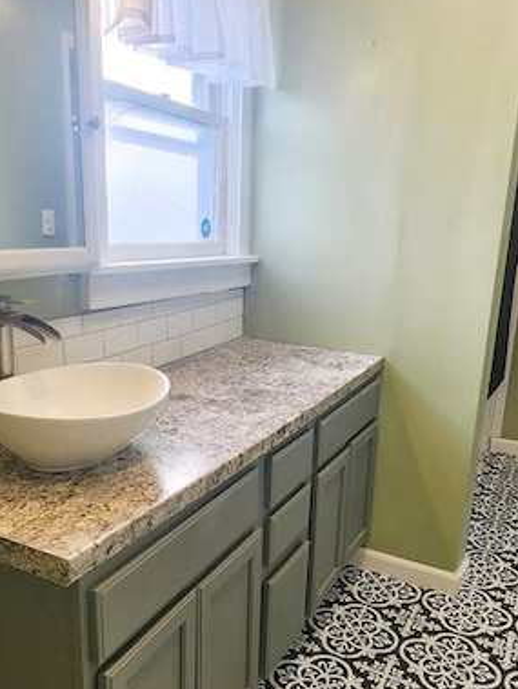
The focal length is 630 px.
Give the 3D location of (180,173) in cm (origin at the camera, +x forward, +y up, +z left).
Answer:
(223, 57, 27)

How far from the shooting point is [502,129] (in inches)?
80.6

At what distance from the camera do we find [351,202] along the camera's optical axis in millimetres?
2312

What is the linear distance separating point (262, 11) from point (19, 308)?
1378 mm

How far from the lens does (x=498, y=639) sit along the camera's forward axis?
2.09 metres

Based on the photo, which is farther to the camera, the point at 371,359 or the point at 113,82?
the point at 371,359

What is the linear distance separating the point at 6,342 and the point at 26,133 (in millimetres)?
491

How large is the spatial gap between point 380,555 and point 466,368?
830 mm

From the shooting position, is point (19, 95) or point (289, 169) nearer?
point (19, 95)

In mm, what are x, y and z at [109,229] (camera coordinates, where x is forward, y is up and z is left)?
(1897, 321, 438)

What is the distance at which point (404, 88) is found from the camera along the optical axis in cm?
218

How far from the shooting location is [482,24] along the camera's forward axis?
2042 mm

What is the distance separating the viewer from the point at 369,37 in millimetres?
2220

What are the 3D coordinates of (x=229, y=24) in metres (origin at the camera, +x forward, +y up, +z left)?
(2.07, 0.97, 0.09)

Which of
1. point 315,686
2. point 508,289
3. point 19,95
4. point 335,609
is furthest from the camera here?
point 508,289

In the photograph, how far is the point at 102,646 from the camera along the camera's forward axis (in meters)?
1.03

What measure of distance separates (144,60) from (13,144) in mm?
703

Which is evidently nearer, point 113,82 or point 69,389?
point 69,389

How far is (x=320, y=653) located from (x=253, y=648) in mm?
482

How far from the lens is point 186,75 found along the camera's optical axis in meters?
2.23

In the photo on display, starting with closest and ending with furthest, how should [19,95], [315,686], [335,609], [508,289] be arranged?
[19,95] → [315,686] → [335,609] → [508,289]

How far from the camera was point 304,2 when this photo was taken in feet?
7.60

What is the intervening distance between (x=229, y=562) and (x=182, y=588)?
186 mm
